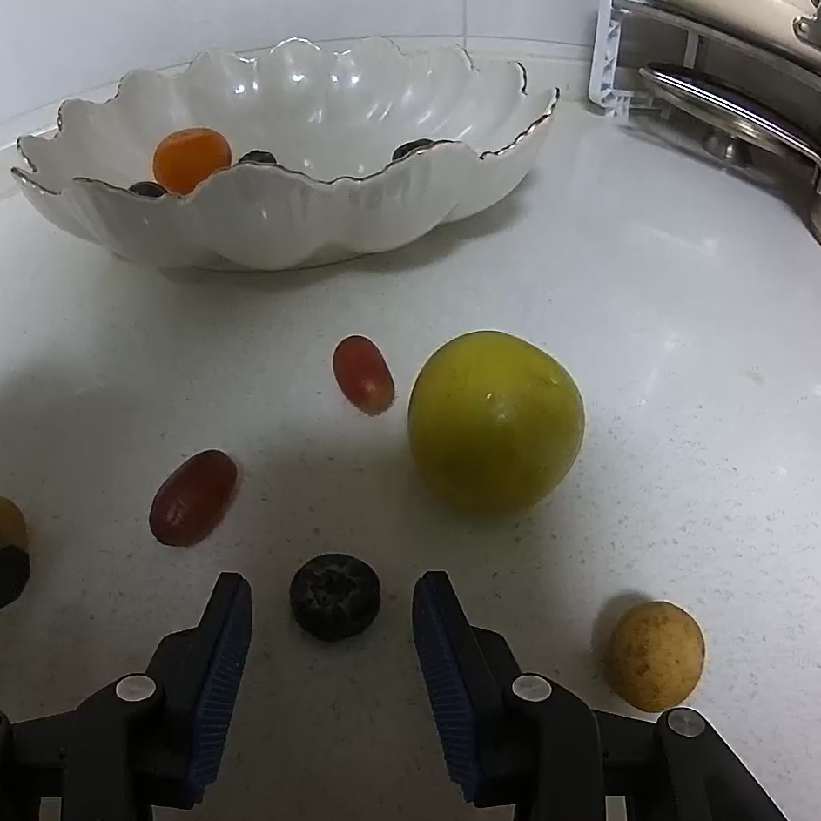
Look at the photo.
Counting items across the picture from one side, which side, left or right, should you count from for the dark blueberry at (335, 597) to be counted before the large yellow-green fruit at (494, 423)?
left

If a slot were just wide enough for the dark blueberry at (335, 597) to pass through, could the large yellow-green fruit at (494, 423) pass through it too?
no

If you rescaled a life-size picture of the large yellow-green fruit at (494, 423) to the real size of the dark blueberry at (335, 597), would it get smaller?
yes

